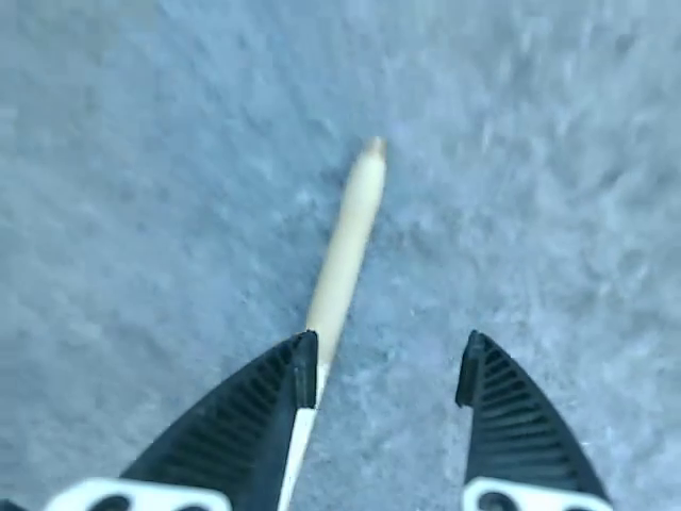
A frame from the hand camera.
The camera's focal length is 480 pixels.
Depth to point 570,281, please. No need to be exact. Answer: That's 0.14m.
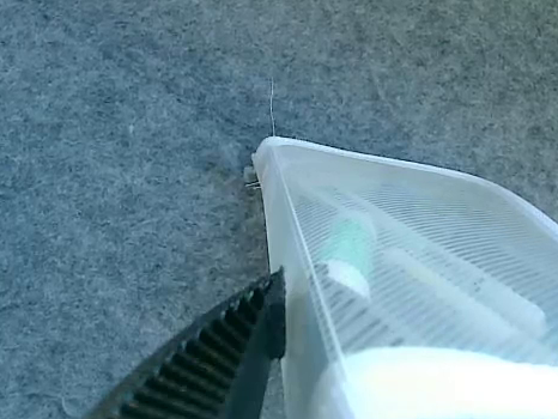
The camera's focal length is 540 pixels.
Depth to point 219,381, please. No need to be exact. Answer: That's 0.10m.
